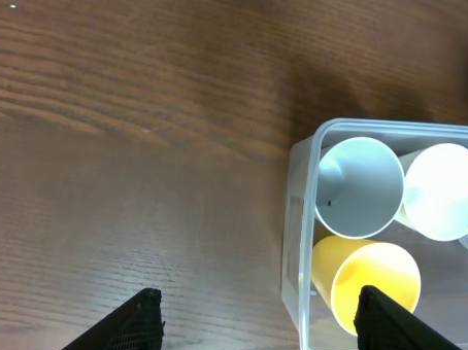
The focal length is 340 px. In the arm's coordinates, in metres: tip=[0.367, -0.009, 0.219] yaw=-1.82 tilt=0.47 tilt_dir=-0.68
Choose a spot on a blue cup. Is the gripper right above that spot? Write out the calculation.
Blue cup: pixel (359, 187)
Where the gripper would land: (202, 212)
Offset right in the picture ≈ 0.142 m
Offset up in the picture ≈ 0.025 m
Picture right, in the arm's axes = (cos(yaw), sin(yaw)) = (cos(-1.82), sin(-1.82)) = (-0.247, -0.969)
Picture up, in the arm's axes = (-sin(yaw), cos(yaw)) = (0.969, -0.247)
Move = offset right × picture right + offset up × picture up = 0.142 × (-0.247, -0.969) + 0.025 × (0.969, -0.247) = (-0.011, -0.144) m
Target = tip + move = (0.367, -0.009) + (-0.011, -0.144) = (0.356, -0.153) m
Distance to move = √((-0.011)² + (-0.144)²) = 0.144 m
Lined up (within 0.02 m)? 0.144 ≥ 0.02, so no
